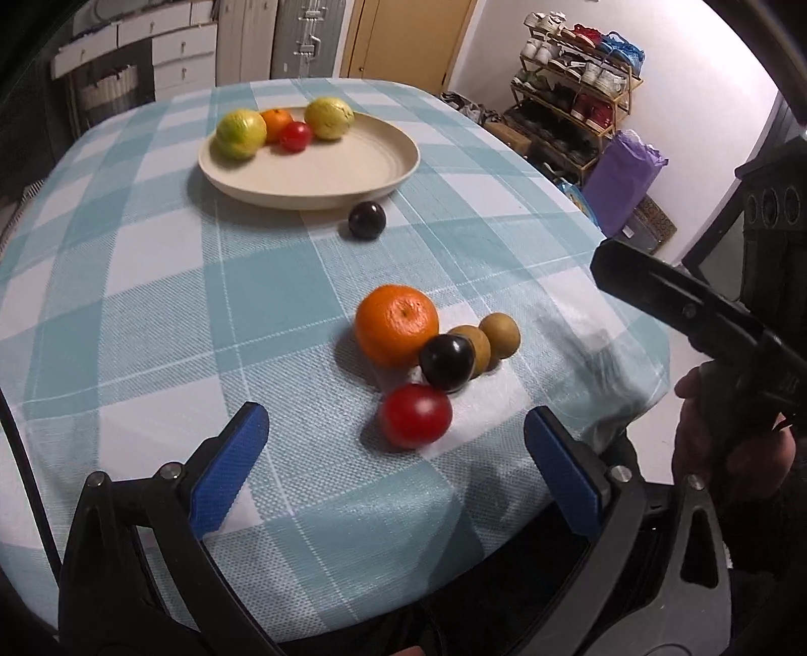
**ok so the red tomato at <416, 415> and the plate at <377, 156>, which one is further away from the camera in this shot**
the plate

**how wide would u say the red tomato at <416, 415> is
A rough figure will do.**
3 cm

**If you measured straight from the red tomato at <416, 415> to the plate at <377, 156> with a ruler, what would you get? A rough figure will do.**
25 cm

